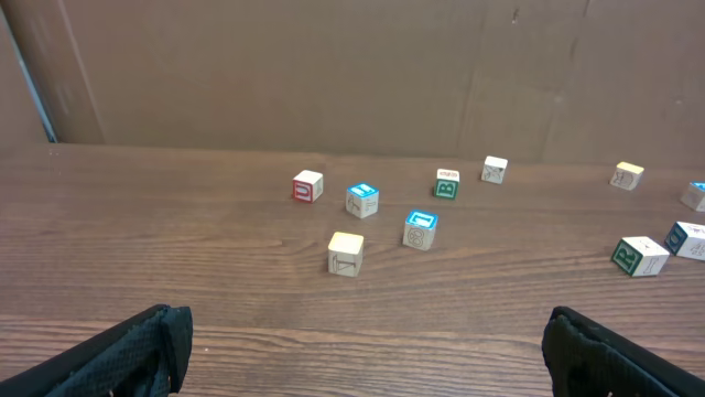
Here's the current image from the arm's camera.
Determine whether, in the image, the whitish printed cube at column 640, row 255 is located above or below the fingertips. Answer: Above.
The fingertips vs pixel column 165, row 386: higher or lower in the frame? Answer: Higher.
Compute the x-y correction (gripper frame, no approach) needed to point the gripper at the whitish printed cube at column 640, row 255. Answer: 29.1 cm to the right, 13.6 cm down.
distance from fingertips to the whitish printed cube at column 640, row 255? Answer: ~39.3 cm.
